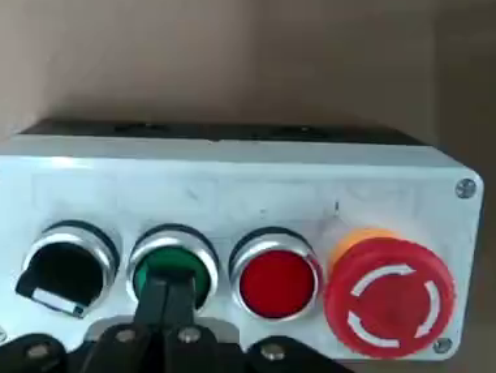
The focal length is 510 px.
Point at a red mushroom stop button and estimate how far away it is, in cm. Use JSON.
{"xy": [389, 292], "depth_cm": 14.9}
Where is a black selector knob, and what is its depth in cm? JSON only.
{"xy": [72, 261], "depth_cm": 15.7}
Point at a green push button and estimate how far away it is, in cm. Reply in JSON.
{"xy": [167, 257], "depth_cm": 15.9}
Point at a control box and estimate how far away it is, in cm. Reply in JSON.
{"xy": [330, 238], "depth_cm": 16.6}
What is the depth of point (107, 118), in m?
0.226
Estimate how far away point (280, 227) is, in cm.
16.6
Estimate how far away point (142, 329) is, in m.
0.115
